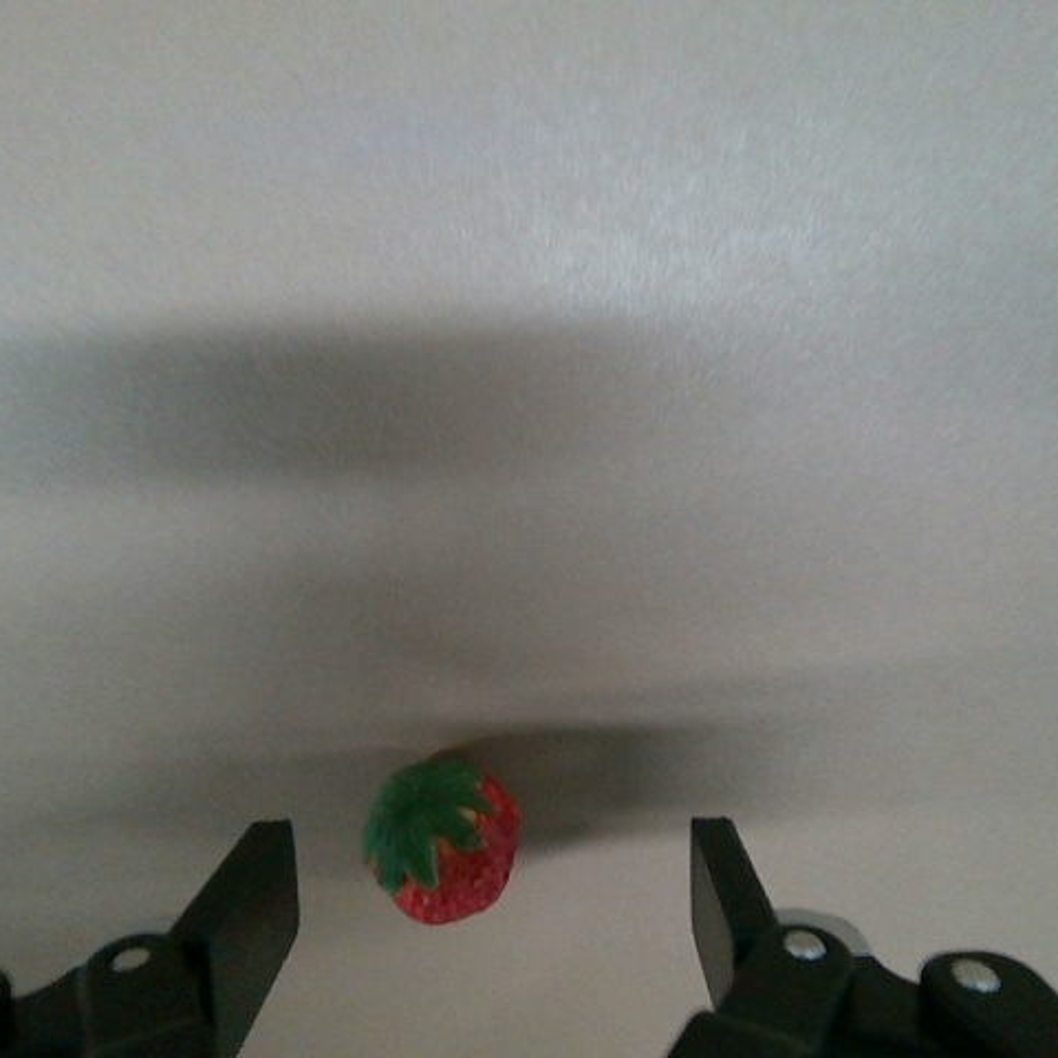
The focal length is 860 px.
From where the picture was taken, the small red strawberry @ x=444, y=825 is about 16.8 centimeters away.
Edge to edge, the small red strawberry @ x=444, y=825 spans 3.0 centimeters.
